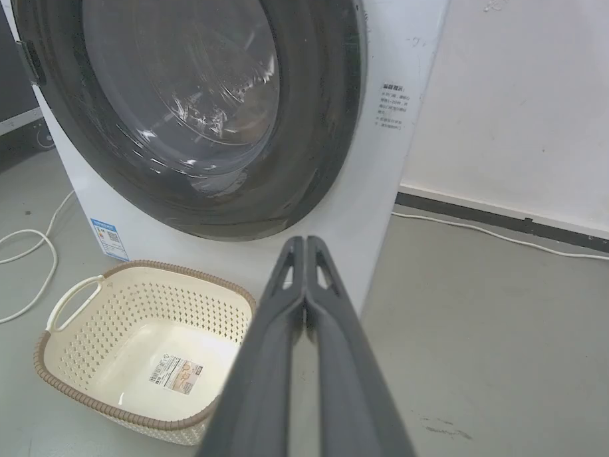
depth of the spot at pixel [548, 184] = 860 mm.
lens-to-spot at pixel [449, 336] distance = 683 mm.
Euclidean distance the spot at pixel [345, 48] to the spot at pixel [62, 64] = 415 mm.
the spot at pixel [62, 64] depth estimate = 440 mm.
the spot at pixel [345, 48] range from camera = 285 mm.
the spot at pixel [495, 191] depth estimate = 917 mm.
the spot at pixel [548, 184] ↔ the spot at pixel [449, 336] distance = 516 mm.
